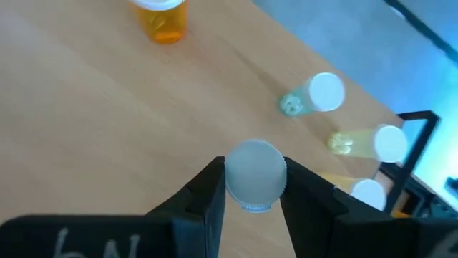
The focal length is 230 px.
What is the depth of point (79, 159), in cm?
18.3
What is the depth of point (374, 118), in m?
0.227
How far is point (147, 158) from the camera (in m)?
0.191
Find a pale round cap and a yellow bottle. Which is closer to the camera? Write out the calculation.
Pale round cap: pixel (255, 165), depth ≈ 9.6 cm
Yellow bottle: pixel (153, 20), depth ≈ 18.0 cm
Depths: 9.6 < 18.0
Closer to the camera: pale round cap
